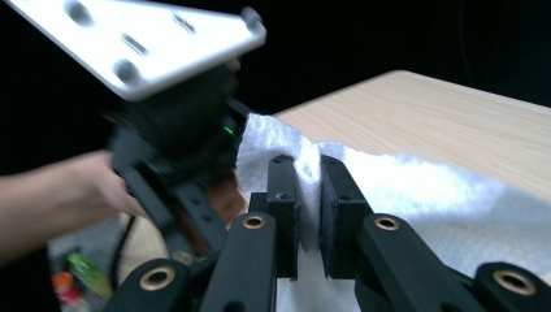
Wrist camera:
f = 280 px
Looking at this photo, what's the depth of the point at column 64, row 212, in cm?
21.2 cm
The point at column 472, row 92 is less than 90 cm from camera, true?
Yes
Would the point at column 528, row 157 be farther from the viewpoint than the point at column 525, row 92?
No
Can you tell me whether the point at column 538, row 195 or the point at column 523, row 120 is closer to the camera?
The point at column 538, row 195
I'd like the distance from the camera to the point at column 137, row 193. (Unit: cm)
12.6 cm
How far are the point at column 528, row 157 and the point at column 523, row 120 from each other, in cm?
9.5 cm
